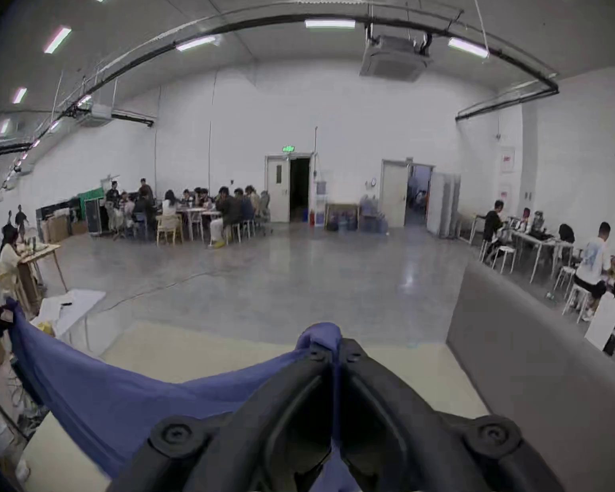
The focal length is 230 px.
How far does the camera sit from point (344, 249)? approx. 474.9 cm
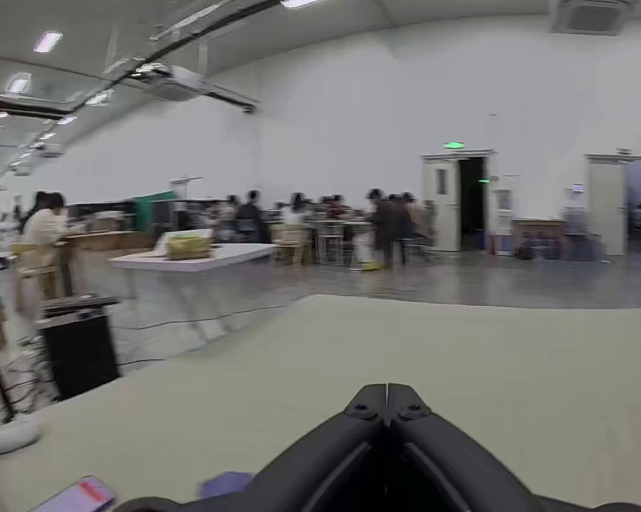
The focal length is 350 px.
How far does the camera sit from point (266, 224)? approx. 608.0 cm
